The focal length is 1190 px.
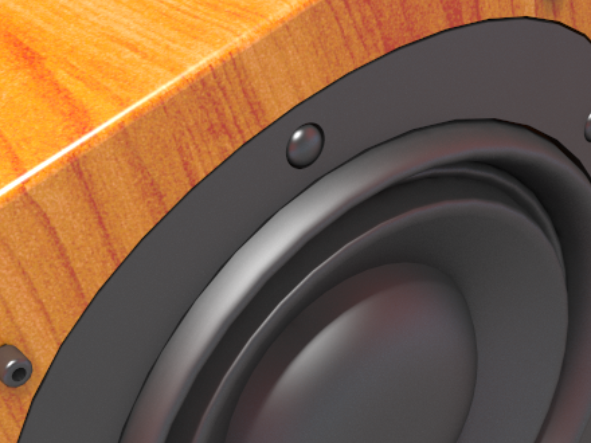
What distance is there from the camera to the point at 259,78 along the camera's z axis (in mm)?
337

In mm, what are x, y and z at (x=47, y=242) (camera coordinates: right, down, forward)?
(-66, 6, 314)

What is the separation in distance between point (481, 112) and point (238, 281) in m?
0.11

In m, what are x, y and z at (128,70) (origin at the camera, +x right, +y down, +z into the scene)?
(-0.05, -0.04, 0.33)

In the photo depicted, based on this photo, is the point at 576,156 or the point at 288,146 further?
the point at 576,156

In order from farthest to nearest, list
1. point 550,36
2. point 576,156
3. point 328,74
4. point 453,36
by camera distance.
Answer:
1. point 576,156
2. point 550,36
3. point 453,36
4. point 328,74

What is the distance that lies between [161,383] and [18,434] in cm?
5

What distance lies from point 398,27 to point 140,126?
3.6 inches

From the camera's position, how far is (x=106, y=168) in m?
0.32

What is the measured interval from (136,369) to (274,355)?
0.07 m

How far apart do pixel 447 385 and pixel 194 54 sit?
0.61ft

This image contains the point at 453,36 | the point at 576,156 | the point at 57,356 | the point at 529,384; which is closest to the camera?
the point at 57,356

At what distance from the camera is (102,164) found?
12.4 inches

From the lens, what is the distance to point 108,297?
0.33m

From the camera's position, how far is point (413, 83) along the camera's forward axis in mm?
377

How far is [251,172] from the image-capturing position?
348 millimetres

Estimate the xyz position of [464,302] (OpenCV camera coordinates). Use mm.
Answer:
(65, 32, 464)

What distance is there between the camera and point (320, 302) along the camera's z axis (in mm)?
418

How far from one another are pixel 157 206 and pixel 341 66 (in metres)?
0.07

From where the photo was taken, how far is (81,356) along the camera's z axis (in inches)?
13.2

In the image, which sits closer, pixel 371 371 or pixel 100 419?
pixel 100 419

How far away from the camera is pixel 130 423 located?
359mm

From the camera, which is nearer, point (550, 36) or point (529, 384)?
point (550, 36)
